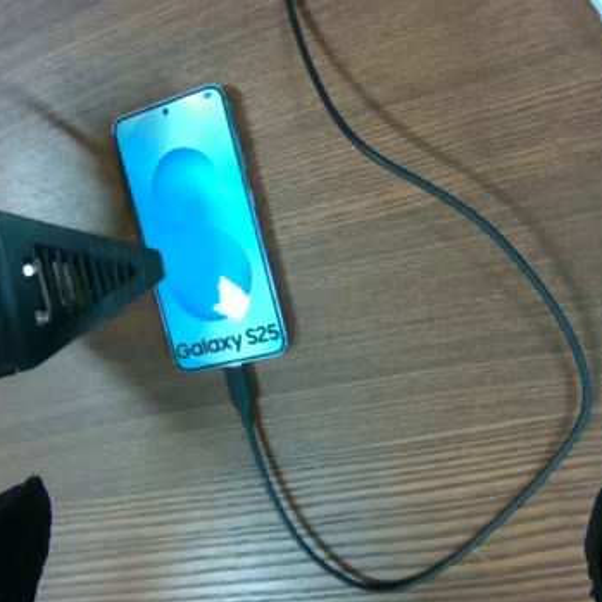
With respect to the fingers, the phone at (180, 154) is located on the left.
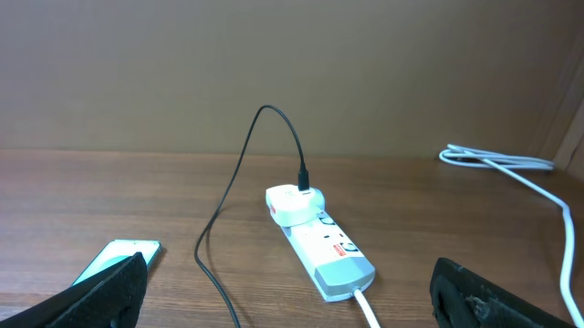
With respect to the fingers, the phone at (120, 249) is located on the left.
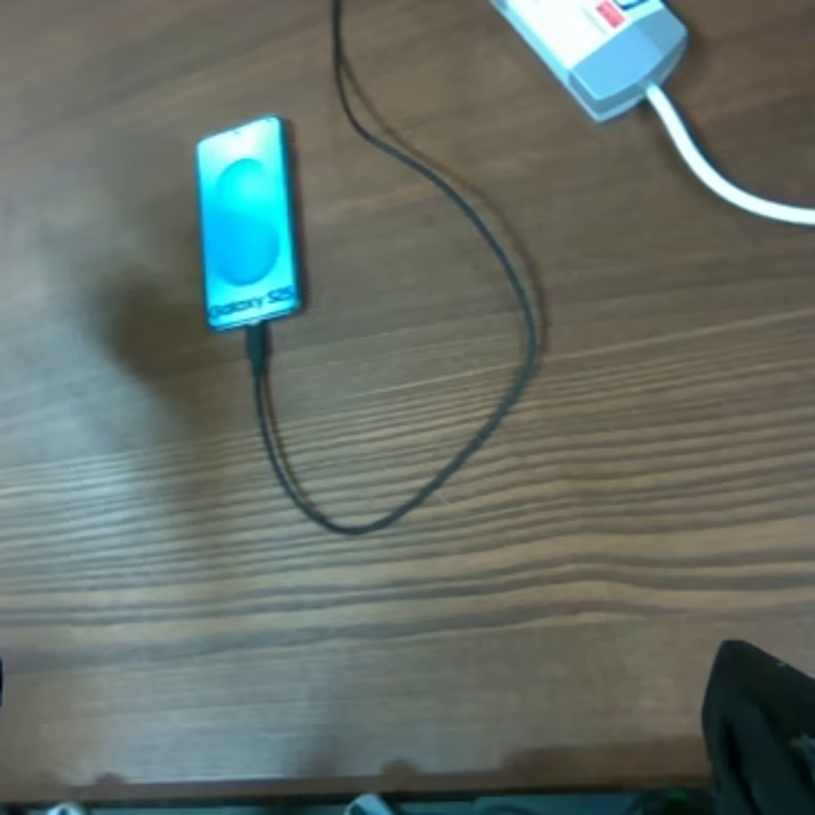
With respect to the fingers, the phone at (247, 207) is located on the left.
